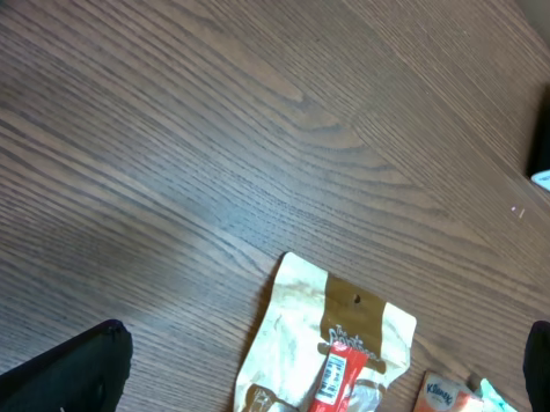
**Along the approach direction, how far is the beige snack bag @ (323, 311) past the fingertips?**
5.9 in

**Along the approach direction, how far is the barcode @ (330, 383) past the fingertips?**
4.6 in

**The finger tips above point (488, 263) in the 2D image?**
no

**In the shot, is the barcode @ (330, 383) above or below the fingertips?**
below

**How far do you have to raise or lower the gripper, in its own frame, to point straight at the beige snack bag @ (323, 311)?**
4.9 in down

